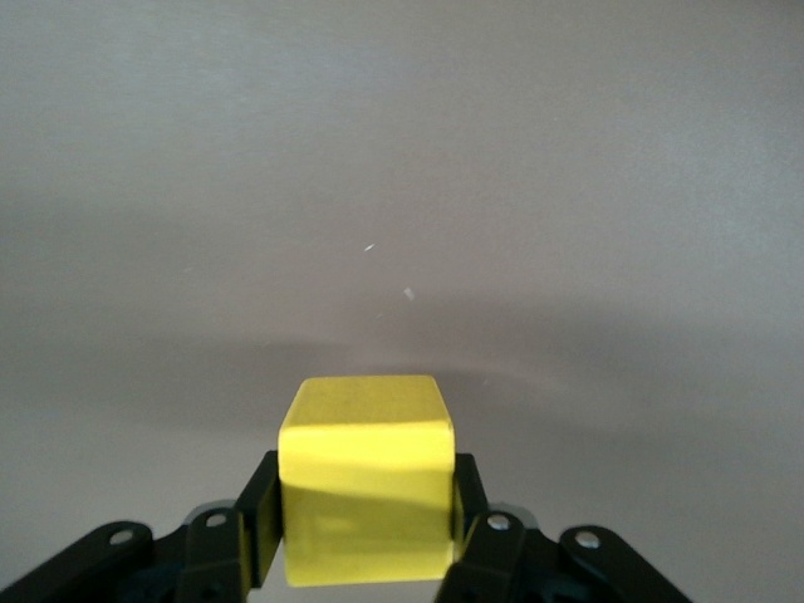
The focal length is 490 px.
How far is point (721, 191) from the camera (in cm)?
23.2
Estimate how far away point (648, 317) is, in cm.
24.5
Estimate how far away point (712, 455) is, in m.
0.262
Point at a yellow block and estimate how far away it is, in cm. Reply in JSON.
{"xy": [367, 442], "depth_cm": 14.0}
